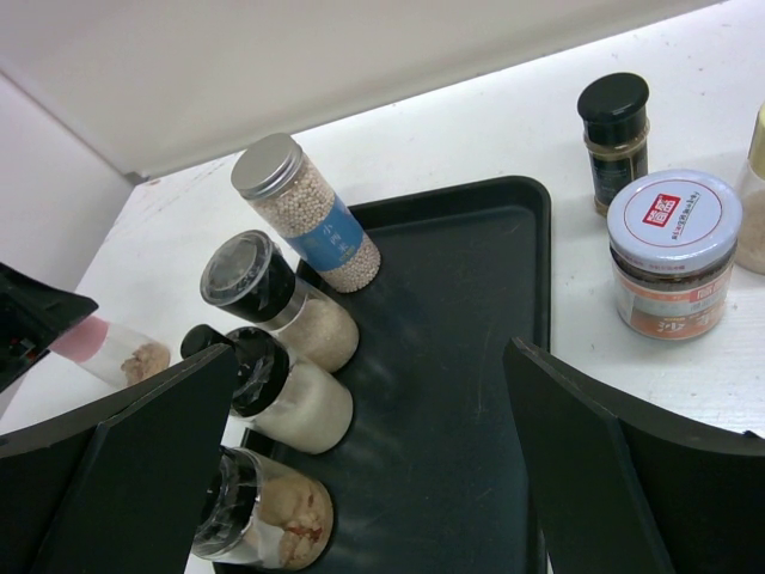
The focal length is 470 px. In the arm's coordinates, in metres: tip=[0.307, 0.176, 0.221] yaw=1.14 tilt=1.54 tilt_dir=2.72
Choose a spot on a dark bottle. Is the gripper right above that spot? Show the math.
Dark bottle: pixel (612, 104)
Where the gripper would land: (524, 500)
Error right in the image: about 0.119 m
Error up in the image: about 0.191 m
Image right, in the arm's axes = (cos(yaw), sin(yaw)) = (cos(1.14), sin(1.14)) = (0.418, 0.909)
Image up, in the arm's axes = (-sin(yaw), cos(yaw)) = (-0.909, 0.418)
Move = error right * image right + error up * image up = 0.119 * (0.418, 0.909) + 0.191 * (-0.909, 0.418) = (-0.124, 0.188) m
New position = tip + move = (0.307, 0.176) + (-0.124, 0.188) = (0.183, 0.364) m
Distance to move = sqrt((-0.124)^2 + 0.188^2) = 0.225 m
Lined up (within 0.02 m)? 0.225 >= 0.02, so no
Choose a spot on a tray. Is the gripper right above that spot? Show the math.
Tray: pixel (426, 481)
Where the gripper would land: (524, 500)
Error right in the image: about -0.064 m
Error up in the image: about 0.020 m
Image right, in the arm's axes = (cos(yaw), sin(yaw)) = (cos(1.14), sin(1.14)) = (0.418, 0.909)
Image up, in the arm's axes = (-sin(yaw), cos(yaw)) = (-0.909, 0.418)
Move = error right * image right + error up * image up = -0.064 * (0.418, 0.909) + 0.020 * (-0.909, 0.418) = (-0.045, -0.050) m
New position = tip + move = (0.307, 0.176) + (-0.045, -0.050) = (0.262, 0.126) m
Distance to move = sqrt((-0.045)^2 + (-0.050)^2) = 0.067 m
Lined up (within 0.02 m)? 0.067 >= 0.02, so no
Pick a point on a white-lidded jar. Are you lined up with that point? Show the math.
White-lidded jar: pixel (675, 218)
Where the gripper would land: (524, 500)
Error right in the image: about 0.122 m
Error up in the image: about 0.100 m
Image right, in the arm's axes = (cos(yaw), sin(yaw)) = (cos(1.14), sin(1.14)) = (0.418, 0.909)
Image up, in the arm's axes = (-sin(yaw), cos(yaw)) = (-0.909, 0.418)
Move = error right * image right + error up * image up = 0.122 * (0.418, 0.909) + 0.100 * (-0.909, 0.418) = (-0.040, 0.153) m
New position = tip + move = (0.307, 0.176) + (-0.040, 0.153) = (0.267, 0.329) m
Distance to move = sqrt((-0.040)^2 + 0.153^2) = 0.158 m
Lined up (within 0.02 m)? 0.158 >= 0.02, so no
